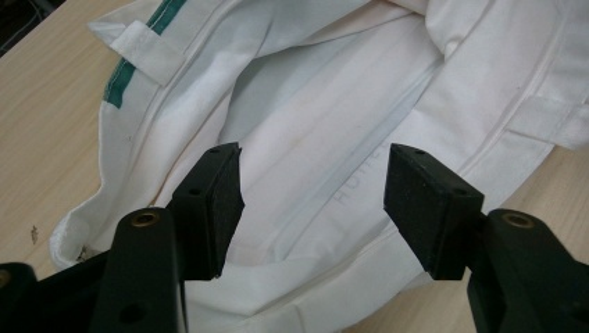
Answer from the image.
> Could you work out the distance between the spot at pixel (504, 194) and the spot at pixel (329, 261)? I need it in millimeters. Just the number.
96
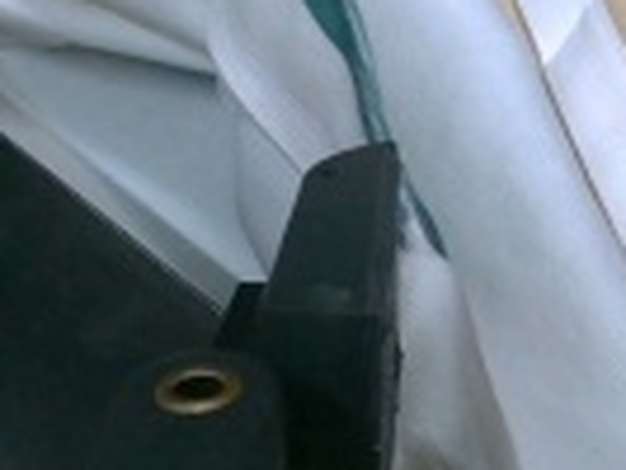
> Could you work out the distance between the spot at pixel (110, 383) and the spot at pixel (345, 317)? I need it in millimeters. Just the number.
119
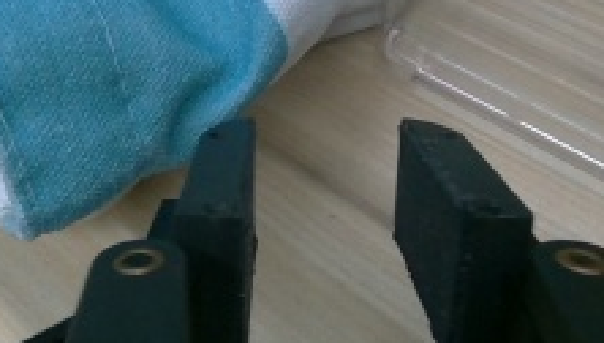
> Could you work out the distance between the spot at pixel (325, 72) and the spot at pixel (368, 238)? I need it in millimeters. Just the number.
50
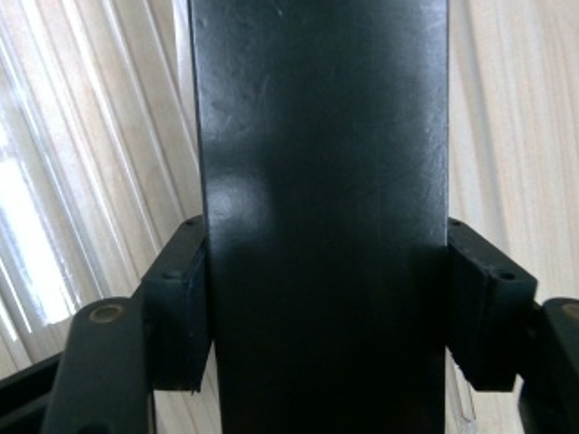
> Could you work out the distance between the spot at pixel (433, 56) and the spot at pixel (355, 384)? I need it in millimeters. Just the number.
67
